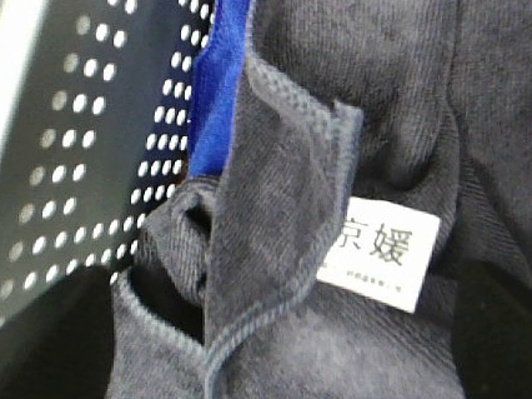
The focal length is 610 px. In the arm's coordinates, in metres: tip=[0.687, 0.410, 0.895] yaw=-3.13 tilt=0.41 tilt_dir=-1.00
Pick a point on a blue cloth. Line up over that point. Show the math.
Blue cloth: pixel (217, 73)
Going straight down, the gripper lands at: (312, 264)
Gap right in the image ≈ -0.044 m
Gap up in the image ≈ 0.056 m
Image right, in the arm's axes = (cos(yaw), sin(yaw)) = (cos(-3.13), sin(-3.13)) = (-1.000, -0.012)
Image up, in the arm's axes = (-sin(yaw), cos(yaw)) = (0.012, -1.000)
Move = gap right × image right + gap up × image up = -0.044 × (-1.000, -0.012) + 0.056 × (0.012, -1.000) = (0.045, -0.055) m
Goal = tip + move = (0.687, 0.410) + (0.045, -0.055) = (0.732, 0.355) m
Distance to move = √(0.045² + (-0.055)²) = 0.071 m
Lined up before the move (within 0.02 m)? 0.071 ≥ 0.02, so no
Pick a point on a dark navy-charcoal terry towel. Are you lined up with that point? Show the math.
Dark navy-charcoal terry towel: pixel (384, 96)
Going straight down, the gripper lands at: (312, 264)
Gap right in the image ≈ 0.017 m
Gap up in the image ≈ 0.045 m
Image right, in the arm's axes = (cos(yaw), sin(yaw)) = (cos(-3.13), sin(-3.13)) = (-1.000, -0.012)
Image up, in the arm's axes = (-sin(yaw), cos(yaw)) = (0.012, -1.000)
Move = gap right × image right + gap up × image up = 0.017 × (-1.000, -0.012) + 0.045 × (0.012, -1.000) = (-0.016, -0.045) m
Goal = tip + move = (0.687, 0.410) + (-0.016, -0.045) = (0.671, 0.365) m
Distance to move = √((-0.016)² + (-0.045)²) = 0.048 m
Lined up (within 0.02 m)? 0.048 ≥ 0.02, so no
